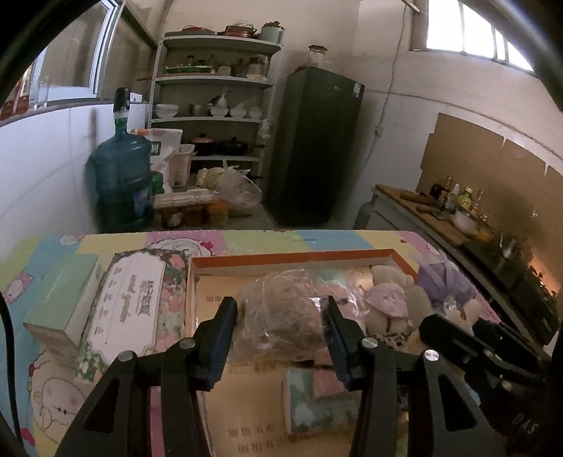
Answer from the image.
- For this image, is the camera closer to the point at [238, 118] or not, when compared with the point at [150, 352]? Reply YES or NO.
- NO
- Would the point at [340, 125] be more than 90 centimeters from the camera in this shot? Reply YES or NO.
- YES
- Check whether the distance from the camera to the point at [347, 346] is below 4 centimeters. Reply YES or NO.
- NO
- Depth estimate for the point at [198, 239], please. A rough figure will do.
- 31 centimeters
